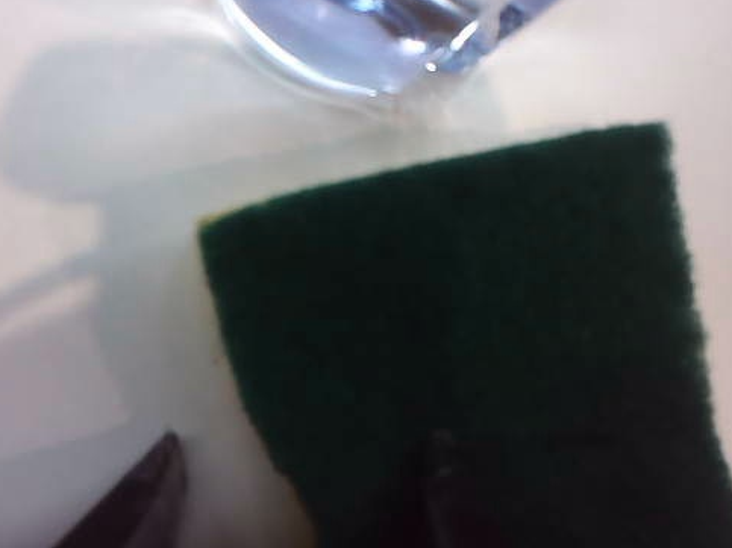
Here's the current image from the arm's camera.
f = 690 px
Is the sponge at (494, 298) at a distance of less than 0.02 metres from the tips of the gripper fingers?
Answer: no
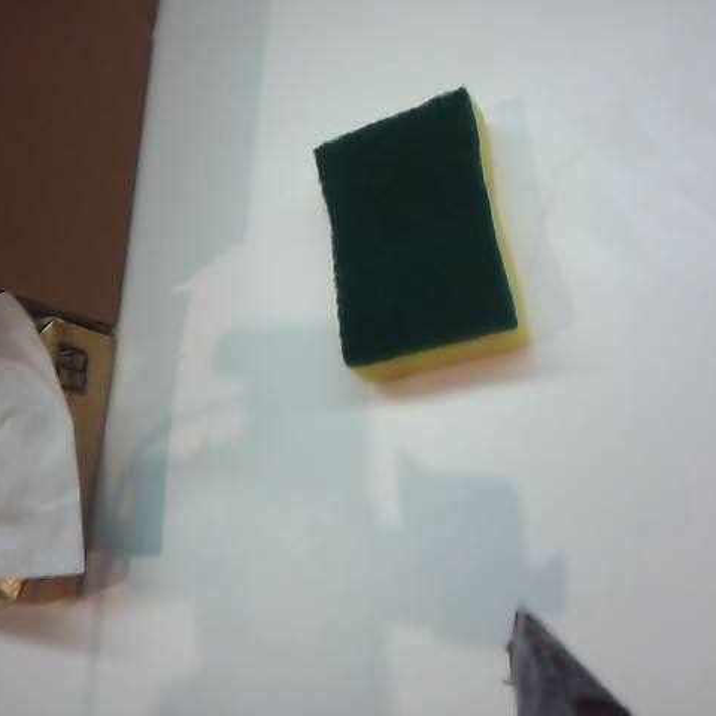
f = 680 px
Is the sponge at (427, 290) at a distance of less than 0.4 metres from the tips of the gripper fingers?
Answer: yes
